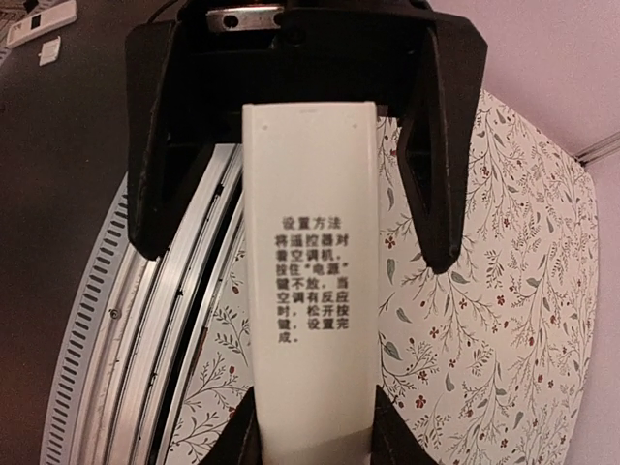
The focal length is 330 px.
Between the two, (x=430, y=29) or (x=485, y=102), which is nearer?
(x=430, y=29)

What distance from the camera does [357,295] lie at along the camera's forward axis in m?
0.068

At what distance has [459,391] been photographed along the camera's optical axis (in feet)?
1.262

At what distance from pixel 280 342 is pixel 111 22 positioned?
1.830 ft

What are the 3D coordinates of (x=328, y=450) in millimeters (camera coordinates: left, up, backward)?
(-4, -55, -70)

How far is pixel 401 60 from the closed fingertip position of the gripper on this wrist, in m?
0.121

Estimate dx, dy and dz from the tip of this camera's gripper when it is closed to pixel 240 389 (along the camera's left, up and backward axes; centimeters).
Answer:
(7.7, -11.9, -22.9)

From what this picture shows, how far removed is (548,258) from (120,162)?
26.88 inches

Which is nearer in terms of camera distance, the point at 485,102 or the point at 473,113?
the point at 473,113

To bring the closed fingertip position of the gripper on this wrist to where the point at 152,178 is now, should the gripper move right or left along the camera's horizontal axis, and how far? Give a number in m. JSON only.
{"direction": "left", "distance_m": 0.045}

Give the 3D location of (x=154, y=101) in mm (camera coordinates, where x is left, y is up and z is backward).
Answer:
(46, 38, -85)

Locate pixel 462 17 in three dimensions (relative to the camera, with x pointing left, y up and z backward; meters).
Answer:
(-0.054, 0.076, -0.093)

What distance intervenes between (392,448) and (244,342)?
29.9 cm

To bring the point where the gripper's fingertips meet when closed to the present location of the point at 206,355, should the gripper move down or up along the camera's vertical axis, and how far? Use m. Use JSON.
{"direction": "down", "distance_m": 0.080}

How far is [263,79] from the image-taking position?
0.125 meters

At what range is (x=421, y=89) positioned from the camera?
0.343 ft

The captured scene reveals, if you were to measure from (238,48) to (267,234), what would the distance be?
0.305 feet

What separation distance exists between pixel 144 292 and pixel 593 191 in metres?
0.920

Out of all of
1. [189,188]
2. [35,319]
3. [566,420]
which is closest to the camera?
[189,188]

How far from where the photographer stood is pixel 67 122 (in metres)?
0.333

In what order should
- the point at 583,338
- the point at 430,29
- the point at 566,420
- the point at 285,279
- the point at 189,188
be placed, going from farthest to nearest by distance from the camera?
the point at 583,338, the point at 566,420, the point at 189,188, the point at 430,29, the point at 285,279

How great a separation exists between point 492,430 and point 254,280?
0.515 m

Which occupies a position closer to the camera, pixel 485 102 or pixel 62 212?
pixel 62 212

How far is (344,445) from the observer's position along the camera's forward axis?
7.1 cm

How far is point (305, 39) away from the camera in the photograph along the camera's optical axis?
104mm

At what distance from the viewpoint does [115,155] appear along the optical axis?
0.342m

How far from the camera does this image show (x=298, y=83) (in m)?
0.128
